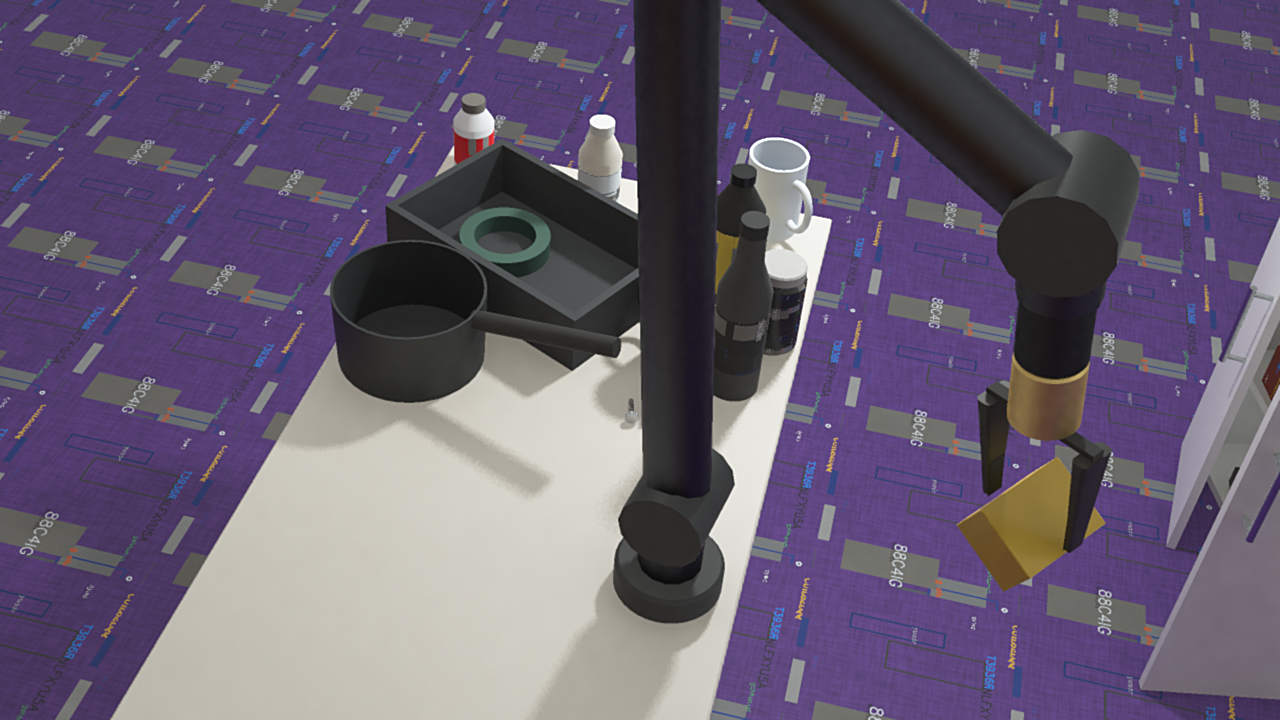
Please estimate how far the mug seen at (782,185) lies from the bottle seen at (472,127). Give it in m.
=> approximately 0.40 m
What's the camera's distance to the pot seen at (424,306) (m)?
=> approximately 1.80 m
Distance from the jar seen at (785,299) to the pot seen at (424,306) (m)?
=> approximately 0.42 m
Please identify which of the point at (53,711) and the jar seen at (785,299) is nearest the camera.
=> the jar seen at (785,299)
